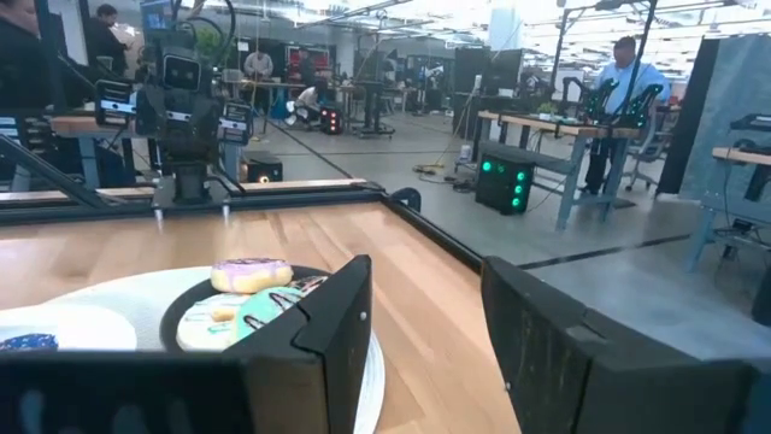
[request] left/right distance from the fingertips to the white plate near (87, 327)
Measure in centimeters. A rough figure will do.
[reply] left by 28 centimeters
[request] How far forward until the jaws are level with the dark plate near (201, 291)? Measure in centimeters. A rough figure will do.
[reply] 26 centimeters
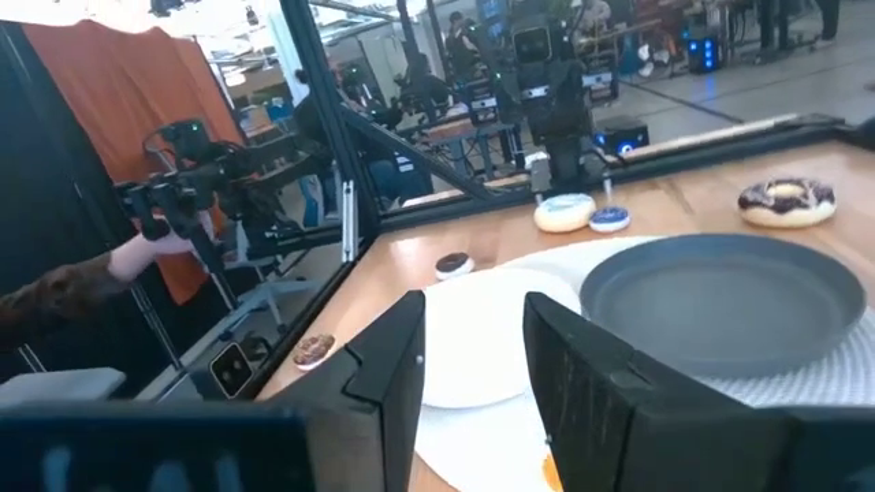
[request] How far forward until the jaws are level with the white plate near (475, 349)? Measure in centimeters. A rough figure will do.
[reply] 23 centimeters
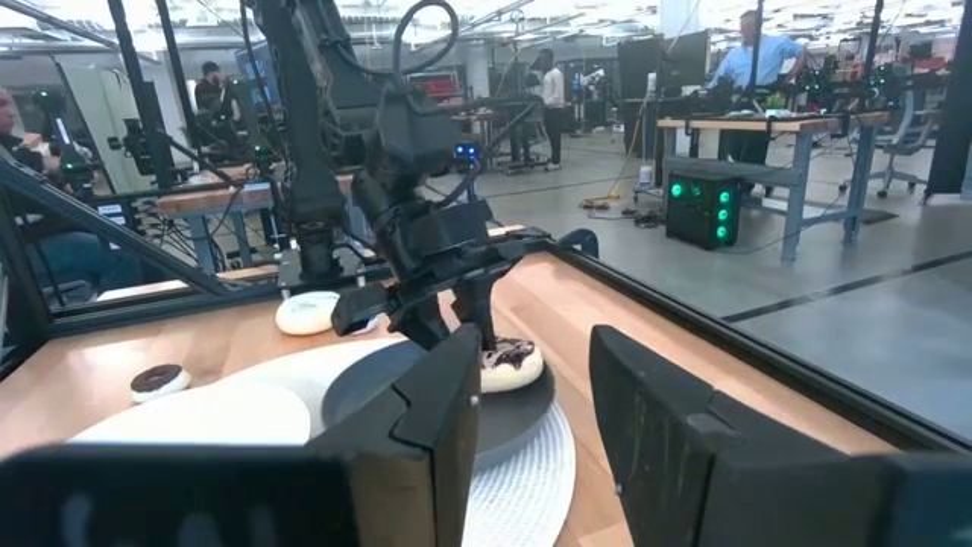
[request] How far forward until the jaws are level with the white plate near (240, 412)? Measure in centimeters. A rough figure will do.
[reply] 23 centimeters
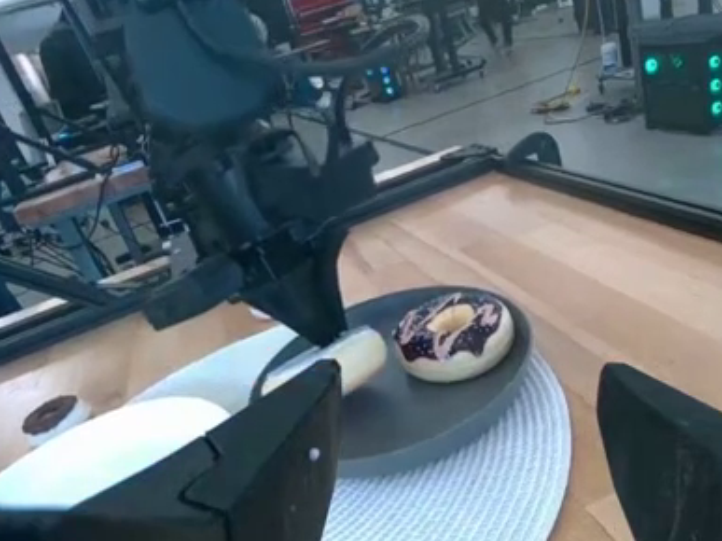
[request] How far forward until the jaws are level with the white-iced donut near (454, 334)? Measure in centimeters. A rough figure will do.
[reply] 26 centimeters
